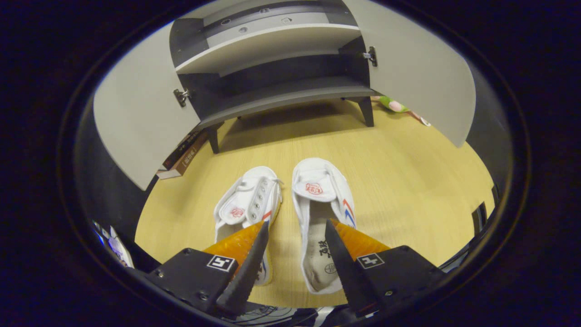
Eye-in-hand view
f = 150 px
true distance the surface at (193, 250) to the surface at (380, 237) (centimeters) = 22.4
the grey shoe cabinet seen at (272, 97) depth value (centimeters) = 31.0
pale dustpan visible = NO
